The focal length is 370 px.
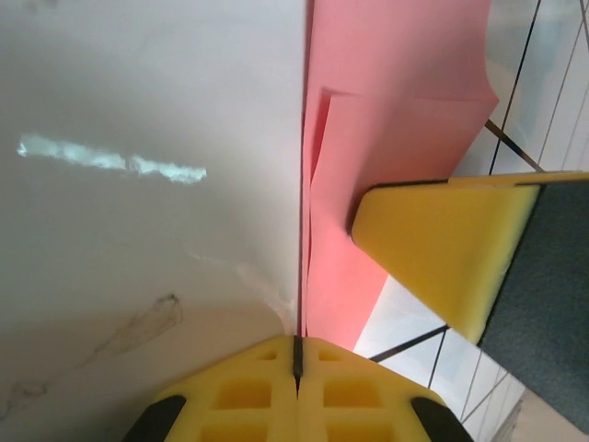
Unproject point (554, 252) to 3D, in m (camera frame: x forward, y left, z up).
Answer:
(0.070, -0.051, -0.006)

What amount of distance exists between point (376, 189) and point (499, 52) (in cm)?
10.3

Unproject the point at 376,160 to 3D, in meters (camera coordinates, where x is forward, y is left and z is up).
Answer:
(0.102, -0.024, 0.018)

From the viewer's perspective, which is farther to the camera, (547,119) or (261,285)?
(547,119)

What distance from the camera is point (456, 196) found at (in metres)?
0.080

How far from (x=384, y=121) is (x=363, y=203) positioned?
0.024 meters

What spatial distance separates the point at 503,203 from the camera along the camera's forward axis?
7.3 cm

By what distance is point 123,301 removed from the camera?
0.194 ft

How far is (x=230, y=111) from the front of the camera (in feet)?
0.212

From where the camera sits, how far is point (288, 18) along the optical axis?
0.225 ft

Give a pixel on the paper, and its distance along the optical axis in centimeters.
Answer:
(396,92), 10.1 centimeters

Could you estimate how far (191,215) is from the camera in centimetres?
6.4

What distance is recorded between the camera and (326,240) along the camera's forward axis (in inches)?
3.72

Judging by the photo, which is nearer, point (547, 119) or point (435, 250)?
point (435, 250)

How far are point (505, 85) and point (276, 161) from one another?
14.2 centimetres

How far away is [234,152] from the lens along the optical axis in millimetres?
68

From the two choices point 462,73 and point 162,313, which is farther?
point 462,73
